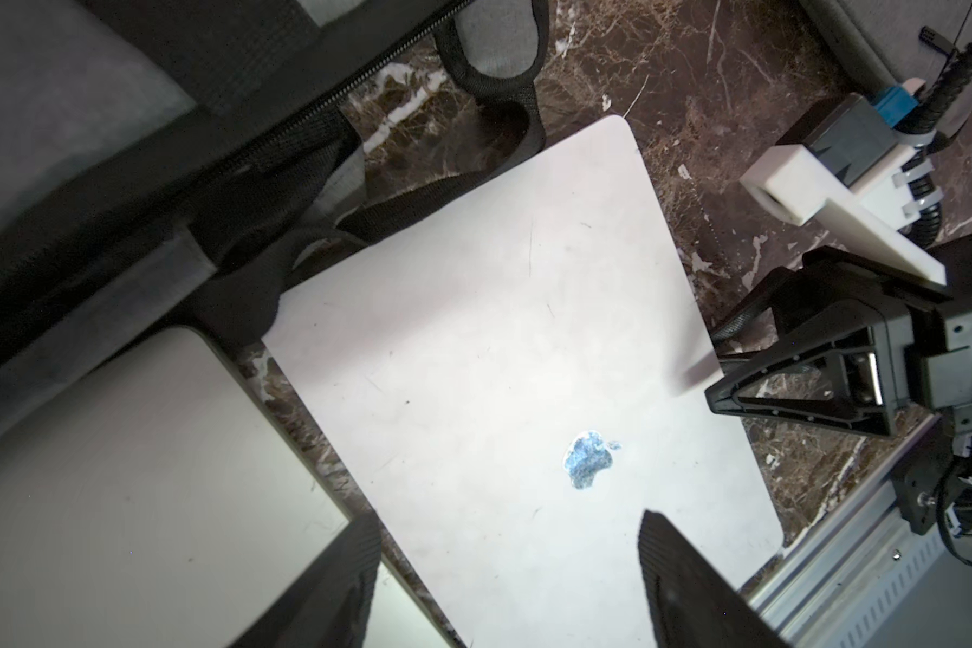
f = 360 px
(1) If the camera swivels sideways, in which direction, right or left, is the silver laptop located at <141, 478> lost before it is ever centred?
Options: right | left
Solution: right
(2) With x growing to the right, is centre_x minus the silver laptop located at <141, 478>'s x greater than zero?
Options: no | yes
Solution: yes
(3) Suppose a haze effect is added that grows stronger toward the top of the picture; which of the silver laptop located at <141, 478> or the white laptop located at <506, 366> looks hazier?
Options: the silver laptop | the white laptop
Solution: the white laptop
